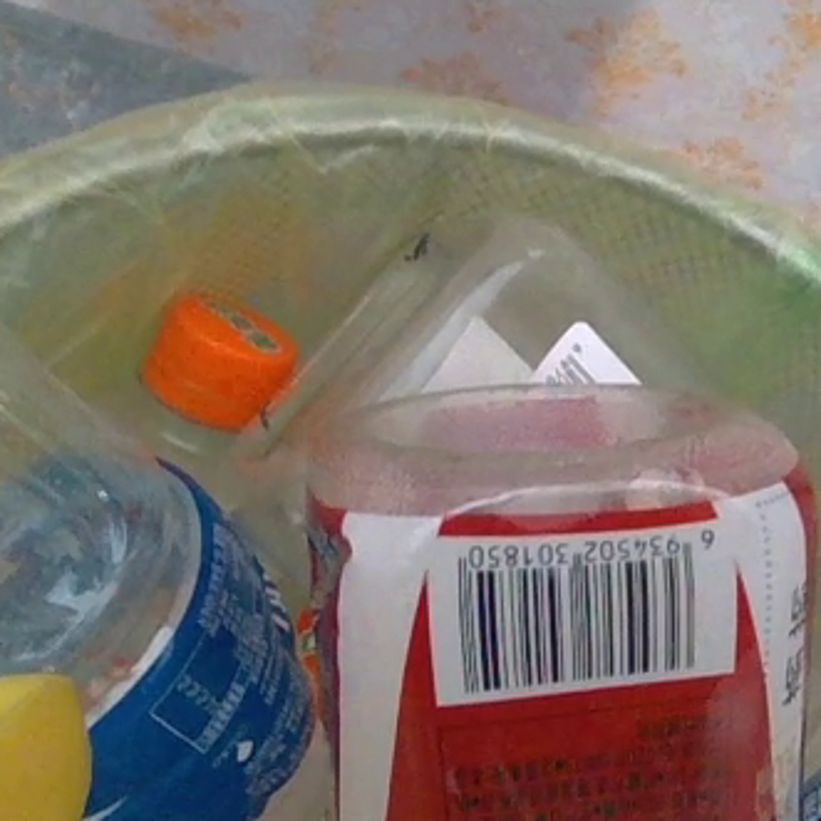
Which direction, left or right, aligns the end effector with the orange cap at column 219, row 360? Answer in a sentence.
To reach the orange cap at column 219, row 360, the hand has to go left.
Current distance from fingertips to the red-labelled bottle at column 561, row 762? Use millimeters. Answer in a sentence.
The red-labelled bottle at column 561, row 762 lies roughly 16 mm from the fingertips.
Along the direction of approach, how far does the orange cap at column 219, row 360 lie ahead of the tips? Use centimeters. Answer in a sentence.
Along the tool axis, the orange cap at column 219, row 360 sits beyond the tool tip by 11.9 cm.
